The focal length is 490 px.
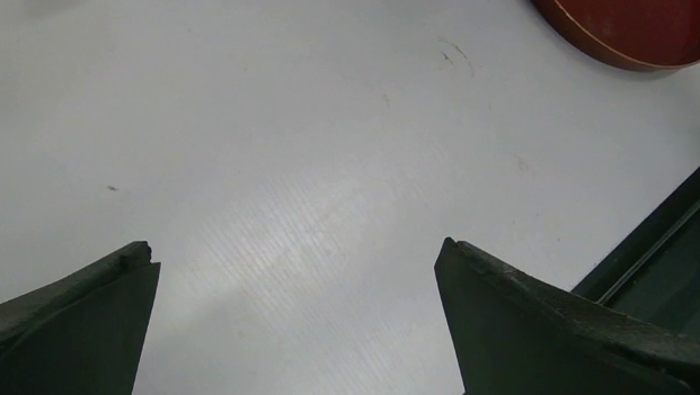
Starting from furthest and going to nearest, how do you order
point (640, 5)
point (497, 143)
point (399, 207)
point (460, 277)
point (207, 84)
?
1. point (640, 5)
2. point (497, 143)
3. point (399, 207)
4. point (207, 84)
5. point (460, 277)

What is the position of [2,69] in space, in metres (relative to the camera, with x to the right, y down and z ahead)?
(-0.242, -0.090, 0.314)

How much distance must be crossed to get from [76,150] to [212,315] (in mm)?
150

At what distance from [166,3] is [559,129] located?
37.2 centimetres

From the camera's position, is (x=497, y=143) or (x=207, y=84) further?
(x=497, y=143)

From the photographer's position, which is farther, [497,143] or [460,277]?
[497,143]

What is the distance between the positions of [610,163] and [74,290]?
509 mm

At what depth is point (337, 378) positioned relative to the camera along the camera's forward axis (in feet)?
1.166

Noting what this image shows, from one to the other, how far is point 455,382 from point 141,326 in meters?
0.315

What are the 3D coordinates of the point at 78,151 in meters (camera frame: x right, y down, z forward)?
(-0.190, -0.032, 0.322)

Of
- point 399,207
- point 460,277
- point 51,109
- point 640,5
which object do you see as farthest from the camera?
point 640,5

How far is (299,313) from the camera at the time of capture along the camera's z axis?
0.355 meters

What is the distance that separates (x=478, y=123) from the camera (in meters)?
0.450

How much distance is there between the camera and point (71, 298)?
0.091 metres

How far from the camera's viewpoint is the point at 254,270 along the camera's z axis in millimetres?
350

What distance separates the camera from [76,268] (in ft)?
1.003

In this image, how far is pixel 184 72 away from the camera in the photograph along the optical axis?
0.361 meters

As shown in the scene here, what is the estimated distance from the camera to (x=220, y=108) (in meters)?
0.366

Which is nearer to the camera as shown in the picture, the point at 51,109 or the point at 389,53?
the point at 51,109

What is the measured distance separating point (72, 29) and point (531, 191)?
0.403 m

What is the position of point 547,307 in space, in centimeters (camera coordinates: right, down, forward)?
(3.7, 2.1, 9.5)

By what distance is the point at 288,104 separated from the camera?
0.387 m

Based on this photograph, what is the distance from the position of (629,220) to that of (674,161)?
9.7cm
